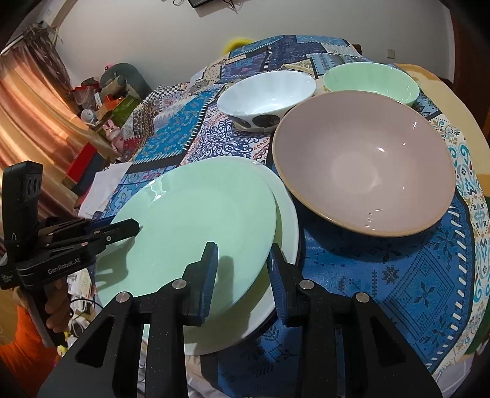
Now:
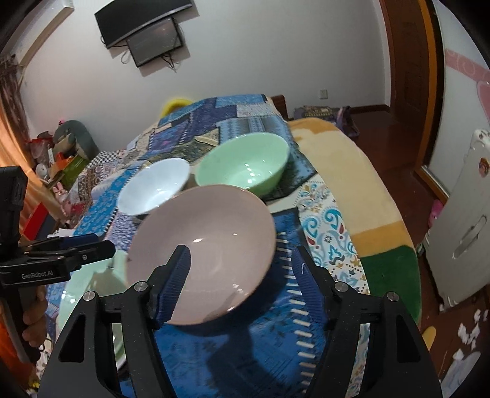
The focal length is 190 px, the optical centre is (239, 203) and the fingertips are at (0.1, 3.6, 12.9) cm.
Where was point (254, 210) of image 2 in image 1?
[415, 124]
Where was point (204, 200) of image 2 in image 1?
[354, 106]
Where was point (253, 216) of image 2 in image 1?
[415, 131]
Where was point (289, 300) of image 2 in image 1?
[451, 221]
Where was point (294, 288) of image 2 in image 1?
[453, 210]
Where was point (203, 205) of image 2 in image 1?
[353, 111]
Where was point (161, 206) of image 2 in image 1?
[299, 104]
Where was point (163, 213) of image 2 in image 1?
[307, 110]
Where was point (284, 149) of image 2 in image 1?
[411, 82]
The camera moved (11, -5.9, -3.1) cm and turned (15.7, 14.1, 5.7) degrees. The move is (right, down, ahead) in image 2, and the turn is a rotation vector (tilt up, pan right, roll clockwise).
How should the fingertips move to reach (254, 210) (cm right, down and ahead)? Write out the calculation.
Same point in image 1: (415, 124)
Lens distortion: too large to triangulate
Depth by eye ~ 18.8 cm
Right of the camera = (x - centre x) * depth / focal length = (254 - 239) * 18.8 / 190 = 1.5 cm
Down from the camera = (y - centre y) * depth / focal length = (210 - 203) * 18.8 / 190 = 0.7 cm
Offset = (right, down, depth) - fingertips = (1.5, 0.7, 18.8) - (0.1, 3.6, 12.9) = (1.4, -2.9, 5.9) cm
Between the fingers? no
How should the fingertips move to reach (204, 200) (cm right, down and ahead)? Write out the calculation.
Same point in image 1: (354, 106)
Lens distortion: too large to triangulate
Depth by eye ~ 22.3 cm
Right of the camera = (x - centre x) * depth / focal length = (204 - 239) * 22.3 / 190 = -4.1 cm
Down from the camera = (y - centre y) * depth / focal length = (200 - 203) * 22.3 / 190 = -0.4 cm
Offset = (right, down, depth) - fingertips = (-4.1, -0.4, 22.3) - (0.1, 3.6, 12.9) = (-4.2, -4.0, 9.4) cm
Between the fingers? no
